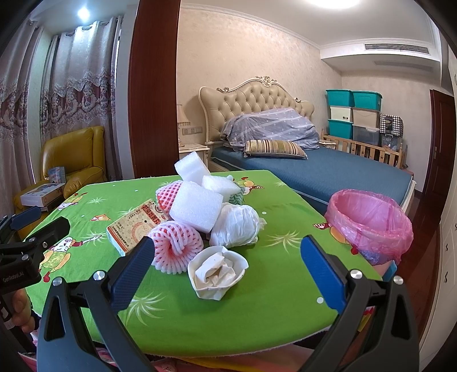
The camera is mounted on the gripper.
Between the crumpled white bag near (235, 226) and the bed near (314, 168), the object deeper in the scene is the bed.
Between the pink bag near (371, 223) and the green tablecloth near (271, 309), the object deeper in the scene is the pink bag.
Between the crumpled white bag near (235, 226) and the pink bag near (371, 223), the distance is forty-four centimetres.
The camera sees the small carton box at a depth of twenty-four centimetres.
